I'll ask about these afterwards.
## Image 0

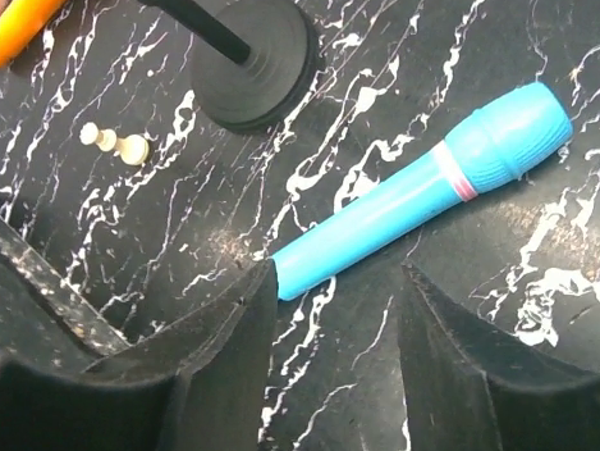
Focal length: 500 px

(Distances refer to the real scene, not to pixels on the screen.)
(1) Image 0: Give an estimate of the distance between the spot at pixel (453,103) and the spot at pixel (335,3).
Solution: 12.5 cm
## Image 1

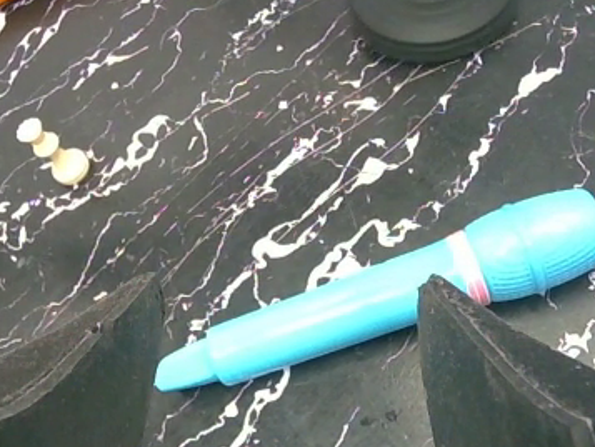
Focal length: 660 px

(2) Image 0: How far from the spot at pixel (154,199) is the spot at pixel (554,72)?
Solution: 31.3 cm
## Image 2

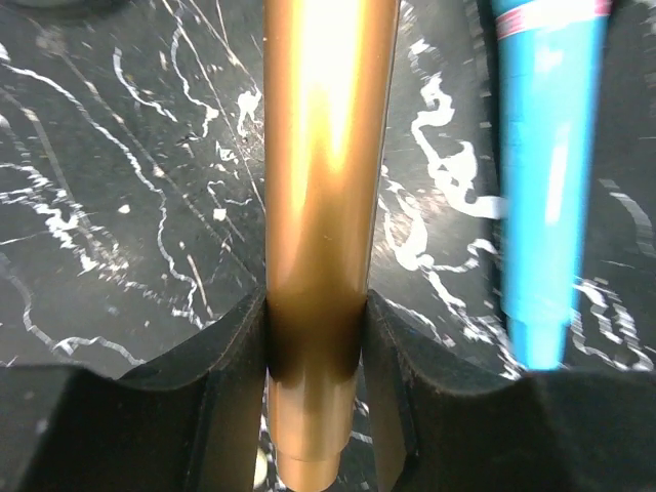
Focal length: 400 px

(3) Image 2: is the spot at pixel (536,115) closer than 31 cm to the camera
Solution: Yes
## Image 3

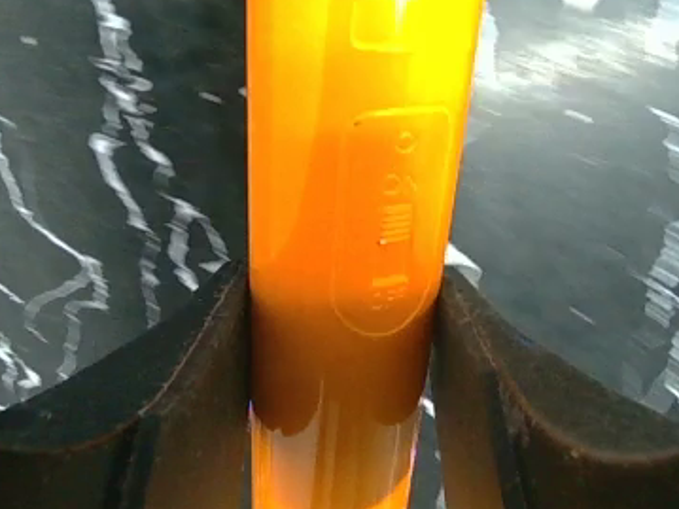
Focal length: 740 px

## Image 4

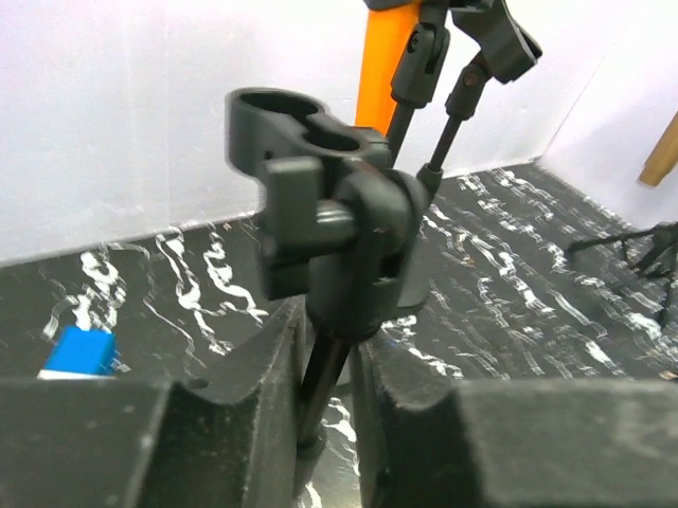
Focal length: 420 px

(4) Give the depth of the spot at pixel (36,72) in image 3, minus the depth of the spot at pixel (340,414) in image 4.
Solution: -19.8 cm
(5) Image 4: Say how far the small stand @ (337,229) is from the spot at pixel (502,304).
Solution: 46.8 cm
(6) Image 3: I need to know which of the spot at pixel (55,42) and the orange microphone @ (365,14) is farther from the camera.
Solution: The spot at pixel (55,42)
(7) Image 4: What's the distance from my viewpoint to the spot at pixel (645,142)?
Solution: 73.1 cm
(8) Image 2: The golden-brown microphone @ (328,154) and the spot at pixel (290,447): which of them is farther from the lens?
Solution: The spot at pixel (290,447)
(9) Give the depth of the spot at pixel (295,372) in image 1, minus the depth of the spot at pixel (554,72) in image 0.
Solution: 5.8 cm
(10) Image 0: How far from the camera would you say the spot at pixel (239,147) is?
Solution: 39.0 cm
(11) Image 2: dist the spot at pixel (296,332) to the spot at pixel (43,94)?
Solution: 17.4 cm
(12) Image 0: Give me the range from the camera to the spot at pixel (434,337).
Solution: 9.2 cm
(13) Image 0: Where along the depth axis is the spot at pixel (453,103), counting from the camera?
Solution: 31.5 cm
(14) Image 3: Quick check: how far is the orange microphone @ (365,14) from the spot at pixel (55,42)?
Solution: 7.7 cm
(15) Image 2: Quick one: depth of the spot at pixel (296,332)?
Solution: 12.2 cm
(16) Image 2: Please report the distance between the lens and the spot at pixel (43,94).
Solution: 19.0 cm
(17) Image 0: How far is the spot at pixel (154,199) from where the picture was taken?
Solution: 42.3 cm
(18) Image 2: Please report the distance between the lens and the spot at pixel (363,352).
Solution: 13.8 cm
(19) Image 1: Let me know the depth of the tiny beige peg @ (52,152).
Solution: 41.9 cm
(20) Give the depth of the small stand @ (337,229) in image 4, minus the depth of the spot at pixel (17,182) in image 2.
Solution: -12.0 cm
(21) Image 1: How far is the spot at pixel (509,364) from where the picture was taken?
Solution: 9.3 cm
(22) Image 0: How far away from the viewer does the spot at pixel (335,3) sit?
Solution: 36.8 cm
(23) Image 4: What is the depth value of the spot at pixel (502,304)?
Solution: 49.7 cm
